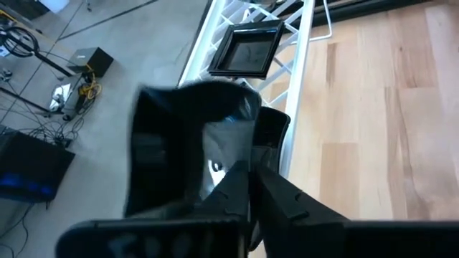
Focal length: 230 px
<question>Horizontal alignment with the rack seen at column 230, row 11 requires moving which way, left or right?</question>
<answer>Left</answer>
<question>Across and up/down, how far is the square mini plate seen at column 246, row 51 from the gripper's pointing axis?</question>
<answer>0.4 cm to the right / 5.1 cm up</answer>
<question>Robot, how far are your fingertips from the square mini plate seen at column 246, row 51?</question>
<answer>15.1 cm</answer>
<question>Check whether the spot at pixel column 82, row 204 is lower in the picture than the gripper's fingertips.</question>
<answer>Yes</answer>
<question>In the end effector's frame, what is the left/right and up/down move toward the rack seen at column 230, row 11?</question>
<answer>1.2 cm to the left / 9.5 cm up</answer>
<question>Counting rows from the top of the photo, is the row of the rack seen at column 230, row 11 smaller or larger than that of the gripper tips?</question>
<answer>Smaller</answer>
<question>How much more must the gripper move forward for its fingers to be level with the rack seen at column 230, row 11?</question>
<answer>20.7 cm</answer>
